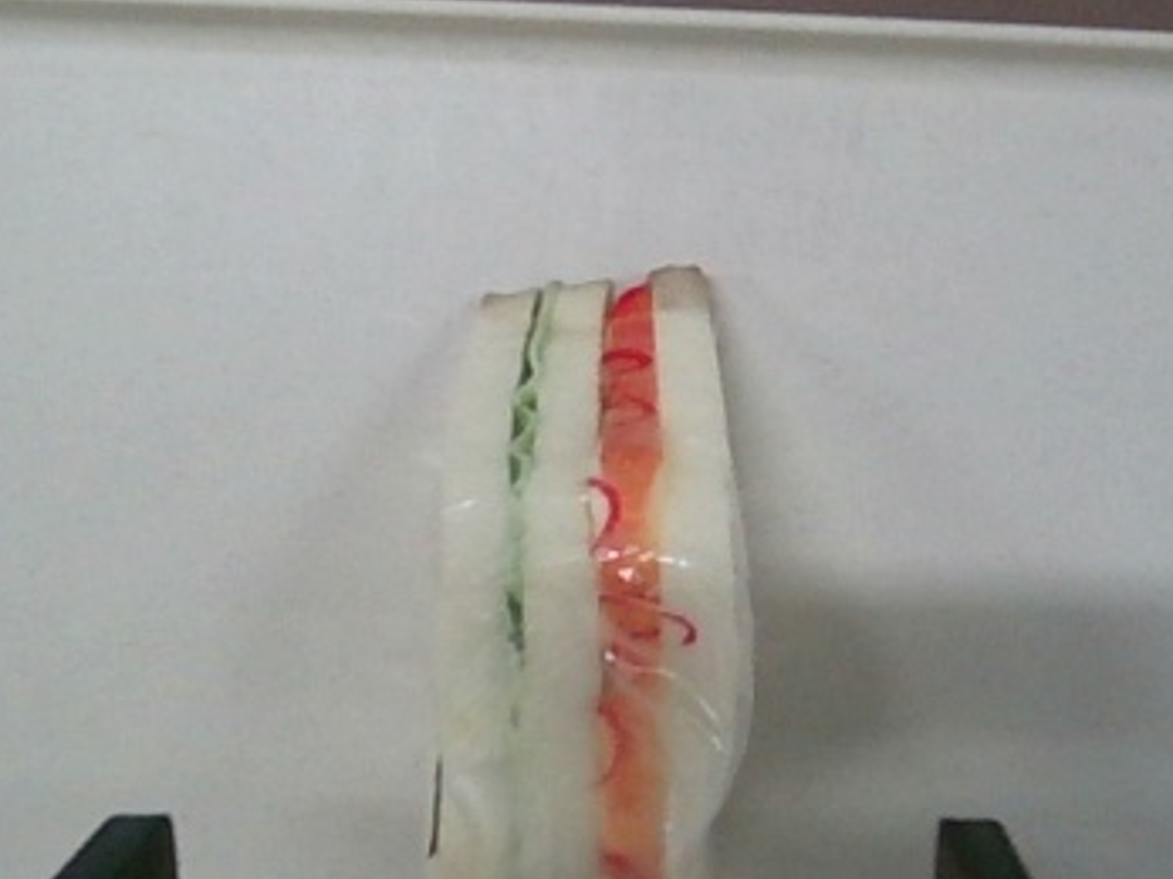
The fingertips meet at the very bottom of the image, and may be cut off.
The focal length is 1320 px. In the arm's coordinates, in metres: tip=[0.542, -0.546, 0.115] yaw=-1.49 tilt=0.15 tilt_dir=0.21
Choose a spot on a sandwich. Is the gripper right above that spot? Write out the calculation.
Sandwich: at (593, 708)
Spot straight below the gripper: (577, 803)
Offset right in the picture ~ 0.002 m
Offset up in the picture ~ 0.011 m
Picture right, in the arm's axes = (cos(yaw), sin(yaw)) = (cos(-1.49), sin(-1.49)) = (0.081, -0.997)
Picture up, in the arm's axes = (-sin(yaw), cos(yaw)) = (0.997, 0.081)
Move = offset right * picture right + offset up * picture up = 0.002 * (0.081, -0.997) + 0.011 * (0.997, 0.081) = (0.011, -0.001) m
Target = tip + move = (0.542, -0.546) + (0.011, -0.001) = (0.553, -0.547) m
Length of the move = sqrt(0.011**2 + (-0.001)**2) = 0.011 m
Lined up (within 0.02 m)? 0.011 < 0.02, so yes
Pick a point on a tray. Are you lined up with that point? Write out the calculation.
Tray: at (82, 441)
Spot straight below the gripper: (577, 803)
Offset right in the picture ~ -0.109 m
Offset up in the picture ~ 0.048 m
Picture right, in the arm's axes = (cos(yaw), sin(yaw)) = (cos(-1.49), sin(-1.49)) = (0.081, -0.997)
Picture up, in the arm's axes = (-sin(yaw), cos(yaw)) = (0.997, 0.081)
Move = offset right * picture right + offset up * picture up = -0.109 * (0.081, -0.997) + 0.048 * (0.997, 0.081) = (0.039, 0.113) m
Target = tip + move = (0.542, -0.546) + (0.039, 0.113) = (0.581, -0.433) m
Length of the move = sqrt(0.039**2 + 0.113**2) = 0.120 m
Lined up (within 0.02 m)? 0.120 >= 0.02, so no
